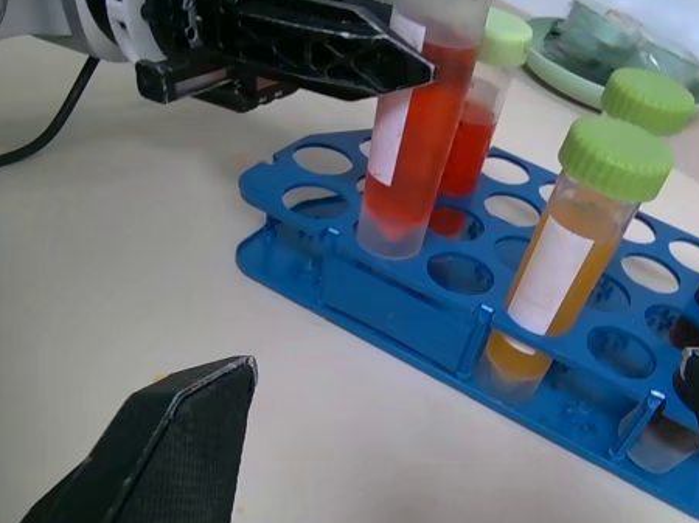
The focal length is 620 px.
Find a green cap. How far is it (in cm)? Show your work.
Position in the image: (609, 154)
Endpoints: (567, 135), (664, 181)
Apparent size = sqrt((664 - 567)**2 + (181 - 135)**2) = 107 px
Physical size ~ 3.2 cm
Distance = focal length * physical size / apparent size = 620 * 3.2 / 107 = 18.5 cm
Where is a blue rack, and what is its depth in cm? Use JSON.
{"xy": [429, 309], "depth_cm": 24.3}
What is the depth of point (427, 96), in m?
0.20
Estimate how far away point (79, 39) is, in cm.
23.5
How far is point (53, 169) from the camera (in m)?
0.30
